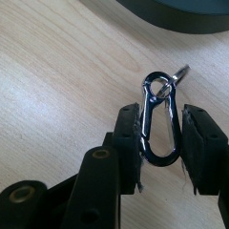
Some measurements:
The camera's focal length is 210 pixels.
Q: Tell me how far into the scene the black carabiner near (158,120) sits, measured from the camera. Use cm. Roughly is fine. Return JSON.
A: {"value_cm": 13}
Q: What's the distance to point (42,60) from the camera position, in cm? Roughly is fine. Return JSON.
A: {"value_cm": 15}
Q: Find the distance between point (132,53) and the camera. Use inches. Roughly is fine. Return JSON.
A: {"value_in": 5}
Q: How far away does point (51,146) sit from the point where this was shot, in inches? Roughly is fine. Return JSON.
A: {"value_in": 6}
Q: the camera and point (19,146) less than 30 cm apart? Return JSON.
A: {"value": true}
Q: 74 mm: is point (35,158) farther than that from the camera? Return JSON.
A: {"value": true}
